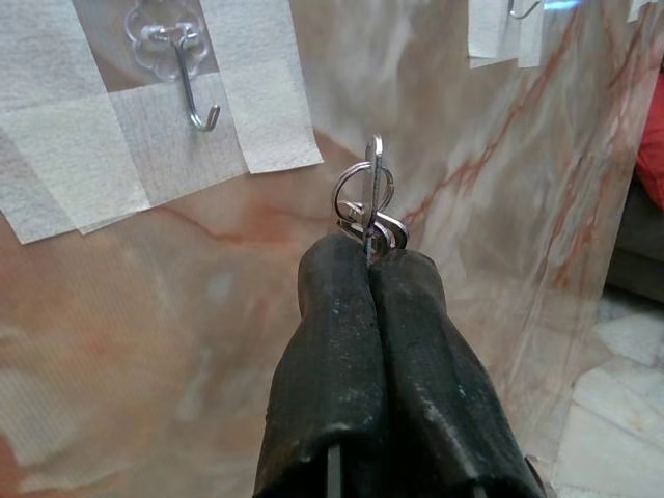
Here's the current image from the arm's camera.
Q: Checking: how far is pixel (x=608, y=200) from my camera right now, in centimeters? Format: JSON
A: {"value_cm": 55.3}
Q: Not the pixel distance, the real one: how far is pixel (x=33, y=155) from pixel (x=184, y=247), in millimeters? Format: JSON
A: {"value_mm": 49}
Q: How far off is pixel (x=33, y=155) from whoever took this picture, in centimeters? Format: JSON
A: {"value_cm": 10.5}
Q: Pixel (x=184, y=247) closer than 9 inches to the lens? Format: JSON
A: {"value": true}
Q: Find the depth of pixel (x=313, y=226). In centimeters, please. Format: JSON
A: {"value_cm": 17.9}
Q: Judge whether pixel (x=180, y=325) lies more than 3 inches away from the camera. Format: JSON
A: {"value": true}
